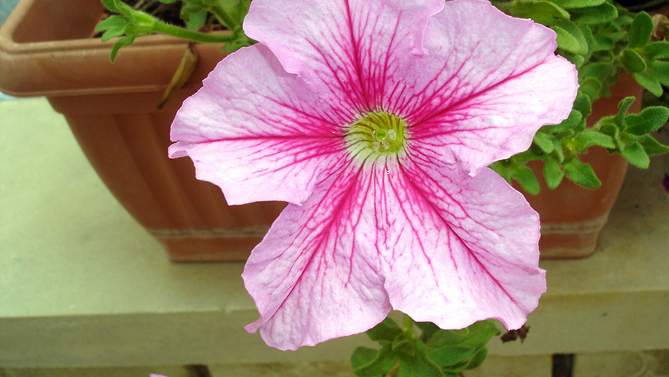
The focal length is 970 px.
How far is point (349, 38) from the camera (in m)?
0.22
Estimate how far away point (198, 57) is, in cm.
28.4
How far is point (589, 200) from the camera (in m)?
0.31
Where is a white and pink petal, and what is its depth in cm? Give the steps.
Pixel: (345, 15)
Opposite edges: (243, 24), (443, 4)
Apparent span = √((443 - 243)² + (24 - 4)²) = 201 px
Real span ≈ 4.4 cm
Distance = focal length · real span / apparent span = 970 · 4.4 / 201 = 21.2 cm
